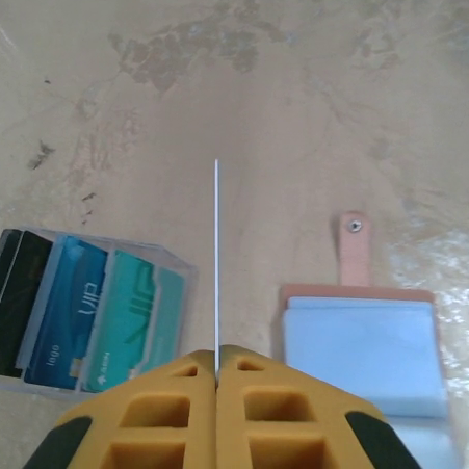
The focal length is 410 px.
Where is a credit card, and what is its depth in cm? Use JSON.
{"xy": [63, 336], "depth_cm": 25.1}
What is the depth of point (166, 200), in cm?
34.9
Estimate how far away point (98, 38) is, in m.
0.457
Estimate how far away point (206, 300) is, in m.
0.304
